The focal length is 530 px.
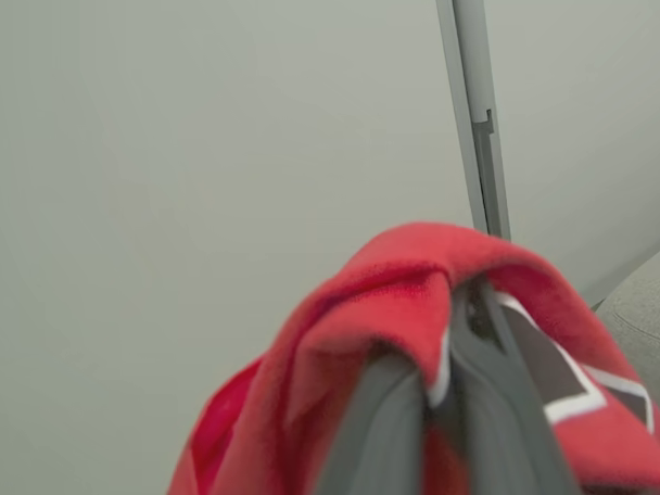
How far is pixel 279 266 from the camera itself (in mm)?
632

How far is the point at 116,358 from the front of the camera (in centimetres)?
57.8

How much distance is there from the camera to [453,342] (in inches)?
3.06

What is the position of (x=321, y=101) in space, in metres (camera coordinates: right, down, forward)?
(-0.007, -0.162, 0.601)

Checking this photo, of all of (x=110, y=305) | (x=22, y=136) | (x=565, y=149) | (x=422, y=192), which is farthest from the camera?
(x=565, y=149)

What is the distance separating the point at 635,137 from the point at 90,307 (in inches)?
34.56

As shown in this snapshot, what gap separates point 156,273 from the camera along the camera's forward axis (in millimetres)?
573

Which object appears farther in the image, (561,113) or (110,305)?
(561,113)

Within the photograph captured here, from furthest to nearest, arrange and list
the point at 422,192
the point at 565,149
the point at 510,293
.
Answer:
the point at 565,149 > the point at 422,192 > the point at 510,293

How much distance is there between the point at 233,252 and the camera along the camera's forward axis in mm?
603

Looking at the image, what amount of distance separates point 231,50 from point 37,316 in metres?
0.30

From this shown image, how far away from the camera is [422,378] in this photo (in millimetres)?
74

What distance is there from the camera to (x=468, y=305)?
0.291 ft

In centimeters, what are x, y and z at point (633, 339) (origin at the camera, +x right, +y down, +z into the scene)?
(29.6, 9.2, 47.6)

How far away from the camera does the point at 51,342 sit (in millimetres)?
548

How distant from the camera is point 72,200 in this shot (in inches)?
20.65

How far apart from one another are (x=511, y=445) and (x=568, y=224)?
88.4 centimetres

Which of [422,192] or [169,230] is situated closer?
[169,230]

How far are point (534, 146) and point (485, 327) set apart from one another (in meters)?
0.76

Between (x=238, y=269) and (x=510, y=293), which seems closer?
(x=510, y=293)

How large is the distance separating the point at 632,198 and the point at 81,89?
88.6cm

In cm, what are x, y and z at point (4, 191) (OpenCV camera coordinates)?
(-26.3, -4.7, 50.1)

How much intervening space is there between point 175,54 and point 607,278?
2.721ft
